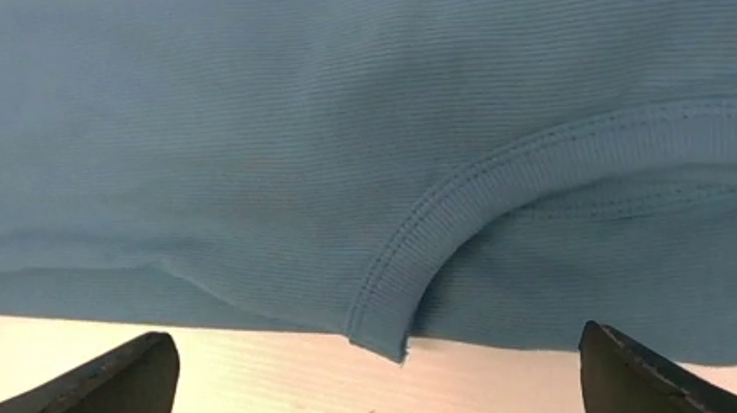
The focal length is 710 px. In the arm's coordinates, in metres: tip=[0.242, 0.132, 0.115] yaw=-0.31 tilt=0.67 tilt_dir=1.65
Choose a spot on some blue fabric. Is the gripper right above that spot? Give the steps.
Blue fabric: pixel (684, 134)
Going straight down, the gripper lands at: (461, 247)
Offset right in the picture ≈ 0.064 m
Offset up in the picture ≈ 0.037 m
Picture right, in the arm's axes = (cos(yaw), sin(yaw)) = (cos(-0.31), sin(-0.31)) = (0.952, -0.305)
Picture up, in the arm's axes = (-sin(yaw), cos(yaw)) = (0.305, 0.952)
Move = offset right · picture right + offset up · picture up = 0.064 · (0.952, -0.305) + 0.037 · (0.305, 0.952) = (0.072, 0.016) m
New position = tip + move = (0.242, 0.132) + (0.072, 0.016) = (0.314, 0.148) m
Distance to move = √(0.072² + 0.016²) = 0.074 m
Lined up (within 0.02 m)? 0.074 ≥ 0.02, so no
